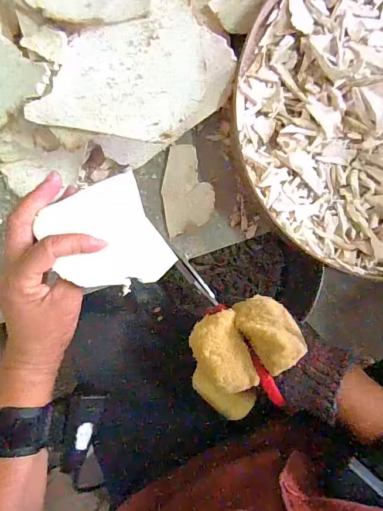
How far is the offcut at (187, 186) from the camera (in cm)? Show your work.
Edge pixels: (177, 144), (192, 230)
Physical size ~ 8.6 cm
Apparent size = sqrt((192 - 177)**2 + (230 - 144)**2) = 87 px
Focal length ~ 370 px
Distance = focal length * physical size / apparent size = 370 * 8.6 / 87 = 36.6 cm
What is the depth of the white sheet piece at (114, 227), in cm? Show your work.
Edge pixels: (101, 180), (155, 283)
Physical size ~ 9.7 cm
Apparent size = sqrt((155 - 101)**2 + (283 - 180)**2) = 116 px
Distance = focal length * physical size / apparent size = 370 * 9.7 / 116 = 30.9 cm
